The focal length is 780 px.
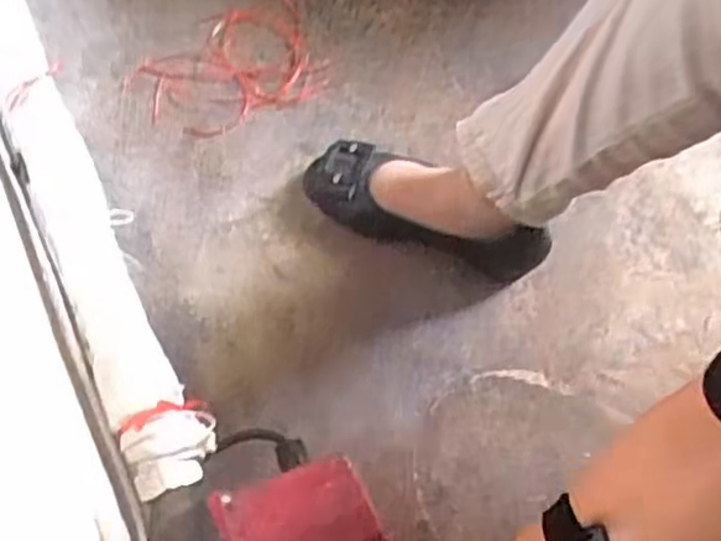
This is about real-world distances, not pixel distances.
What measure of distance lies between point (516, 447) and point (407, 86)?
377 millimetres

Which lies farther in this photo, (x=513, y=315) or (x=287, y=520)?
(x=513, y=315)

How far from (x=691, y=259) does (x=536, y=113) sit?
11.53 inches

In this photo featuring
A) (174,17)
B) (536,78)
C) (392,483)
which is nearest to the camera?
(536,78)

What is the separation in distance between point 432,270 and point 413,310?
0.138 ft

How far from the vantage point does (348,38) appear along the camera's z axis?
0.83 m

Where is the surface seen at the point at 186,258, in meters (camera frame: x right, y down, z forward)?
(-0.164, -0.011, 0.713)

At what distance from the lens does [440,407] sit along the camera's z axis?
682 mm

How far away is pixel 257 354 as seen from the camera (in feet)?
2.25

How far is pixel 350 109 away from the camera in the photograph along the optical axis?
79.7 centimetres

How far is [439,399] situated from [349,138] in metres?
0.27

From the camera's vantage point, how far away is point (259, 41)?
2.721ft

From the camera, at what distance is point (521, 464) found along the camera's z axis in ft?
2.16

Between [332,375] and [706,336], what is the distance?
33.8 centimetres

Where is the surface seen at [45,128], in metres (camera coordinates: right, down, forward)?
(-0.210, -0.095, 0.498)

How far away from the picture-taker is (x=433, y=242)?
72.7 centimetres

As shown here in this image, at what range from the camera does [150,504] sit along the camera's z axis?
406mm

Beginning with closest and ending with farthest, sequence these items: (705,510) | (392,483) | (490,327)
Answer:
1. (705,510)
2. (392,483)
3. (490,327)

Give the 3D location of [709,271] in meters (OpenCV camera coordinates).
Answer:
(0.317, 0.002, 0.770)

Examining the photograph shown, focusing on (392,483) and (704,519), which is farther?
(392,483)

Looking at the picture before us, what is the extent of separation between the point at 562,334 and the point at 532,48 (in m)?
0.31

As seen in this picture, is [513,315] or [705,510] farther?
[513,315]

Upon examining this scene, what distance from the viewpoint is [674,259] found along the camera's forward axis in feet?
2.53
